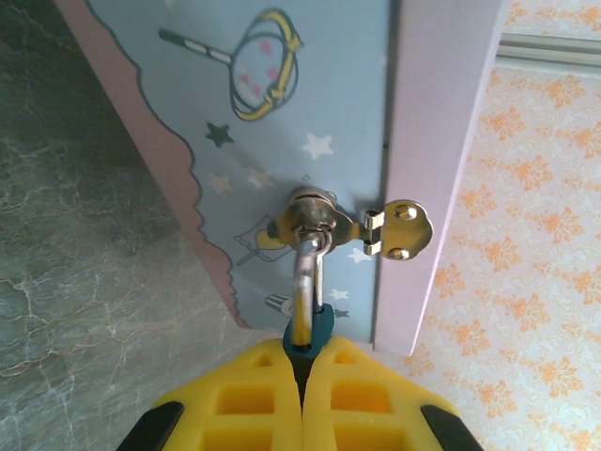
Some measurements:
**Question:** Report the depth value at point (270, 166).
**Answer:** 0.080 m or so.

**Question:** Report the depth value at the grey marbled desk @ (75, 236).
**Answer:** 0.132 m or so.

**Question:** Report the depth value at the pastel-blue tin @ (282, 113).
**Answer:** 0.070 m or so.

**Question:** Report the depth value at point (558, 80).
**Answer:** 0.604 m or so.

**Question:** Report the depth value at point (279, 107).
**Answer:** 0.069 m or so.

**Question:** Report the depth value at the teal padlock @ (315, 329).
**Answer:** 0.086 m or so.

